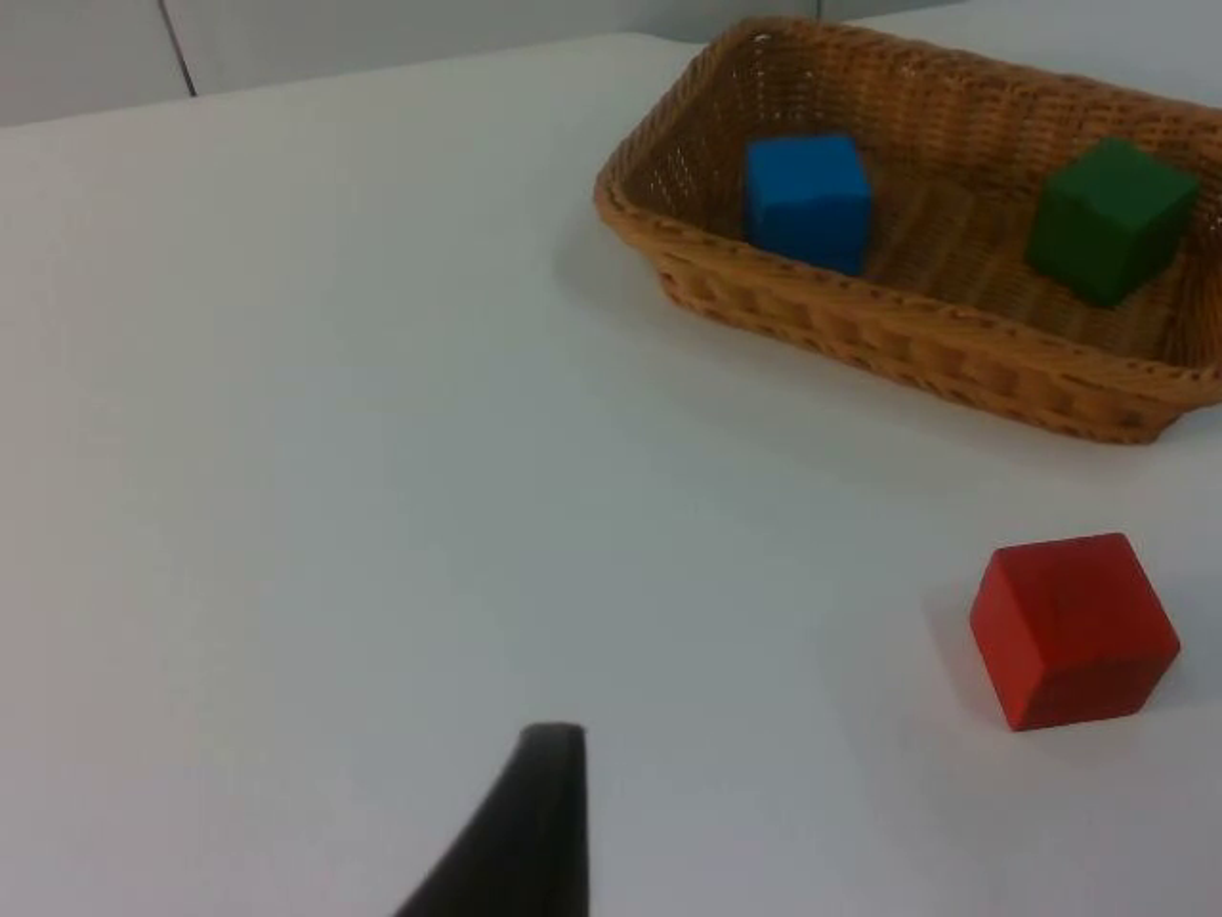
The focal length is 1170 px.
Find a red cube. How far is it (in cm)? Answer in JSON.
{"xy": [1070, 631], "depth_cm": 40.0}
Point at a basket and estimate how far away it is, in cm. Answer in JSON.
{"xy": [898, 344], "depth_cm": 51.3}
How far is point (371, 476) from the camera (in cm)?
51.6
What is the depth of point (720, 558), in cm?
48.2
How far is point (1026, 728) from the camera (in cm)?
42.7
